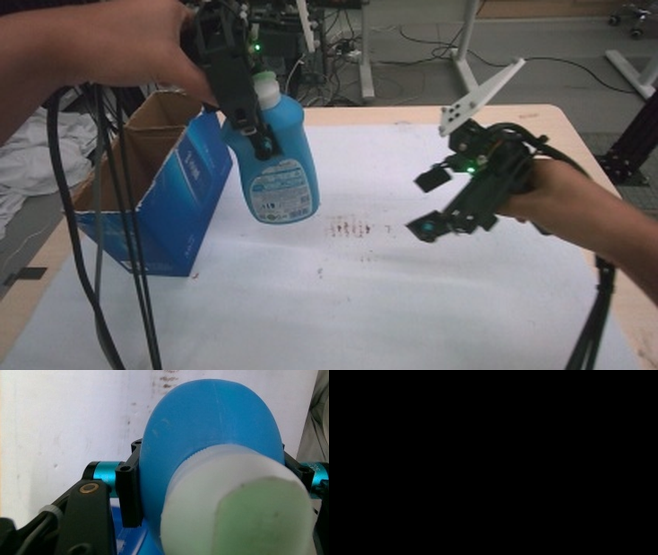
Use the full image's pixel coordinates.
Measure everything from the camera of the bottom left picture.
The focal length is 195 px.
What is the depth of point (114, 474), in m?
0.087
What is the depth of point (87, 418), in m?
0.318
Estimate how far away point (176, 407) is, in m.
0.084
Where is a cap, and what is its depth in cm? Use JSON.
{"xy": [240, 505], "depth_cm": 5.1}
